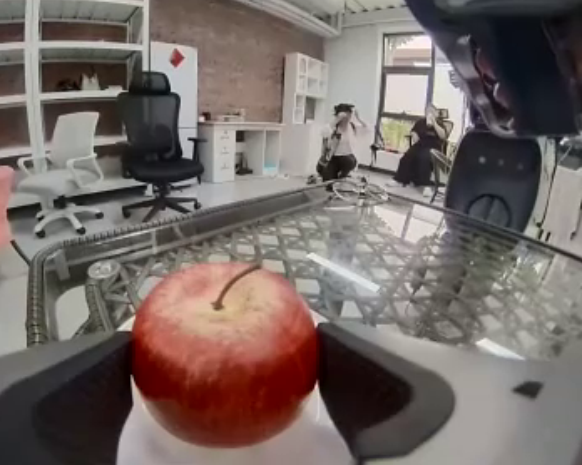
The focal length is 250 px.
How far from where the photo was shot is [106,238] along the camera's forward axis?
210 mm

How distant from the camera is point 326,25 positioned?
340.4cm

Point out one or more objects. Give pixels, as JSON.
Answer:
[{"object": "apple", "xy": [226, 350]}]

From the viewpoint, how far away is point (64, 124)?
116.8 cm

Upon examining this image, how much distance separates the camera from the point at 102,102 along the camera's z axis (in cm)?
168.9

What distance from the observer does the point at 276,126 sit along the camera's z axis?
3188 mm

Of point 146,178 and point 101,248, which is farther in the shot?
point 146,178

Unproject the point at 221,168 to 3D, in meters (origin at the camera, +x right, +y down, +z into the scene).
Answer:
(-0.732, -0.706, 2.619)

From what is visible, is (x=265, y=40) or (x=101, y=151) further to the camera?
(x=265, y=40)

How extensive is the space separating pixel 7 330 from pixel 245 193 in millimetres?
2116

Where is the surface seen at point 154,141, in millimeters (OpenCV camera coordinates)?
(-922, -643, 1503)

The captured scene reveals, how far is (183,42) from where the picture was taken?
214.0cm

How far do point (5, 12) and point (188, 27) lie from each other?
1.86 m

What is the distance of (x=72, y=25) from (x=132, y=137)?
4.623 ft

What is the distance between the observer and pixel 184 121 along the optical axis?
201.3 cm

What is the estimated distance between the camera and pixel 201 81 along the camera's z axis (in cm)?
250.4

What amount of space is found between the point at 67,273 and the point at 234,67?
343.3 centimetres

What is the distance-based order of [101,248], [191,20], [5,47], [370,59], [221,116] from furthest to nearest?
[370,59], [221,116], [191,20], [5,47], [101,248]
